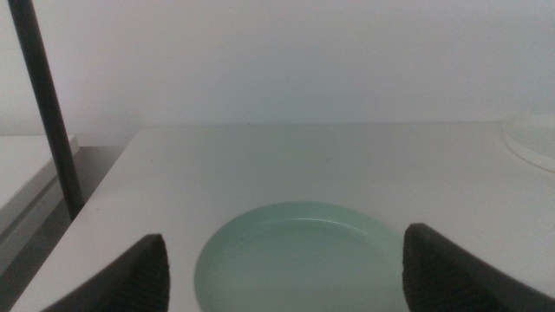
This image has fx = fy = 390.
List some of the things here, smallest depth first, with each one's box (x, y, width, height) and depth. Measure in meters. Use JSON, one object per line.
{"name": "black pole", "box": [9, 0, 75, 220], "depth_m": 0.351}
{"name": "green plate", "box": [195, 202, 212, 110], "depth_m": 0.363}
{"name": "white plate", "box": [503, 114, 52, 58], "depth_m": 0.591}

